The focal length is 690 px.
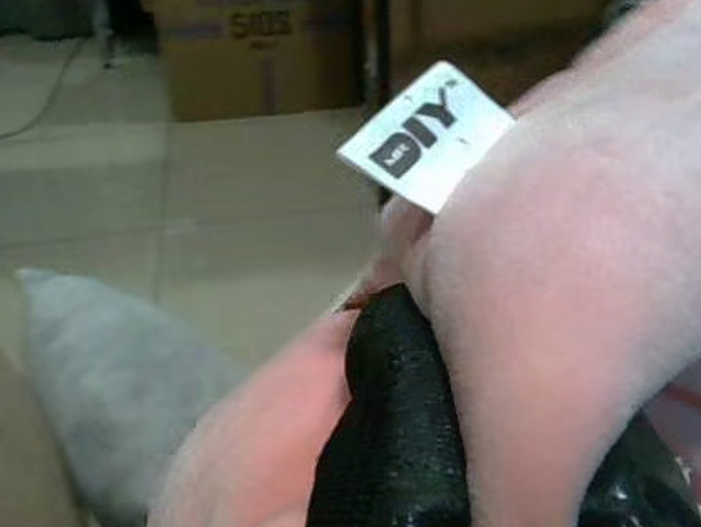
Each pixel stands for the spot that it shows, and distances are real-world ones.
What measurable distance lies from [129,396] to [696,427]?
1.256ft

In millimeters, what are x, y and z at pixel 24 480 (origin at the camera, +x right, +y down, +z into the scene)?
(-151, 101, 331)

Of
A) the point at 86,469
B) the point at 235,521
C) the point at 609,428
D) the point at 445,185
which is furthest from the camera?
the point at 86,469

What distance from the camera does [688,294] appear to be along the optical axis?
6.1cm

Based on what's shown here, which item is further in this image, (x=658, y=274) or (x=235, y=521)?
(x=235, y=521)

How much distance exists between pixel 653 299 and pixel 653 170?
1.6cm

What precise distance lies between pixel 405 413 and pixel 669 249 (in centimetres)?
2.9

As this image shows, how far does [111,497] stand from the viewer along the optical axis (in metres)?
0.387

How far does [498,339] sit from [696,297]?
0.020 meters

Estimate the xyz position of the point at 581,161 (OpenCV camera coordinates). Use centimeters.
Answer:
(2.4, -1.1, 7.0)

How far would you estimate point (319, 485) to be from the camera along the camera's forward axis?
0.209ft

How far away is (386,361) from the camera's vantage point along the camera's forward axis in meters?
0.069

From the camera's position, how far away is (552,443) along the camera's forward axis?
2.22 inches

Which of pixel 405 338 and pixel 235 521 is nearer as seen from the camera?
pixel 405 338

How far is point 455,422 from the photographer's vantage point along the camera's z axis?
0.063m

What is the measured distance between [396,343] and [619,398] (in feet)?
0.077

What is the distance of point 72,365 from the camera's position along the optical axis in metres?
0.451

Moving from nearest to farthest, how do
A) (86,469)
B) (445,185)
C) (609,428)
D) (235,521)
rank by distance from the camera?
1. (609,428)
2. (445,185)
3. (235,521)
4. (86,469)

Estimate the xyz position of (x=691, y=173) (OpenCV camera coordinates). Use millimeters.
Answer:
(36, -10, 69)

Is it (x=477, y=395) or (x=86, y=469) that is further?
(x=86, y=469)

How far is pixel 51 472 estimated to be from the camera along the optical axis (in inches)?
14.19

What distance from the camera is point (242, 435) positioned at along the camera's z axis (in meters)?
0.114

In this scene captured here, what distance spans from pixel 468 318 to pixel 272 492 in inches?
1.98
